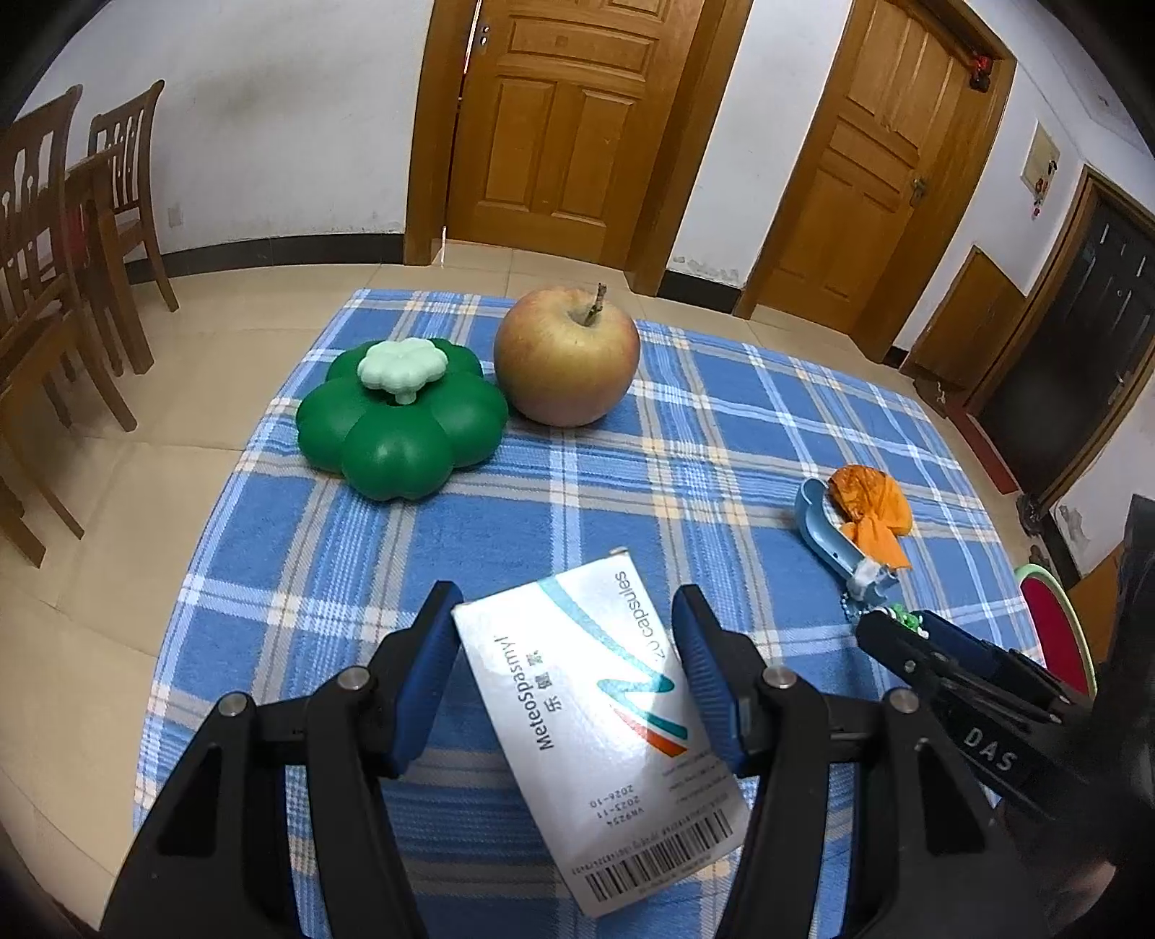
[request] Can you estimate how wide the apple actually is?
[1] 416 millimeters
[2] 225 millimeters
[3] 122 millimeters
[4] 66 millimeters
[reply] 4
